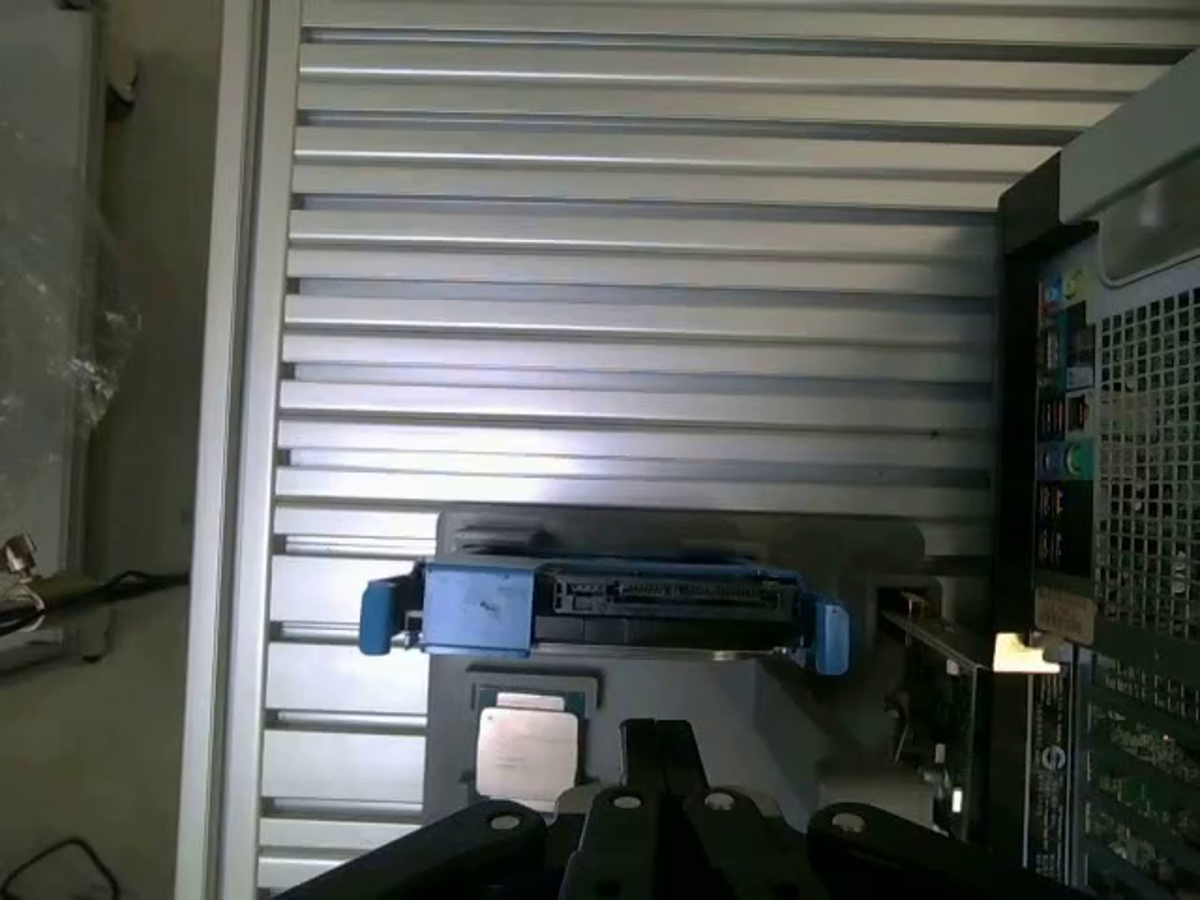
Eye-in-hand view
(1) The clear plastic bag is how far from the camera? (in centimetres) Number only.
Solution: 105.2
